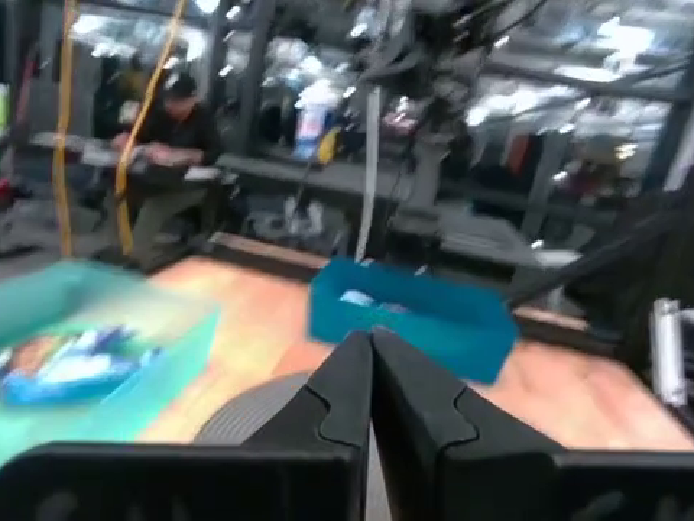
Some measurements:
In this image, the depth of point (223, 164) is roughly 113 centimeters.
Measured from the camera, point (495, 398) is 55 centimeters away.
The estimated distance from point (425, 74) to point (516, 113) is 345 centimeters.
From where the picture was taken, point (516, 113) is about 368 centimeters away.
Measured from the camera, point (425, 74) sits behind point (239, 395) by 14 centimeters.
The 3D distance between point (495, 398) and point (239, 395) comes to 30 centimeters.
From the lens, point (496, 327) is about 64 centimeters away.
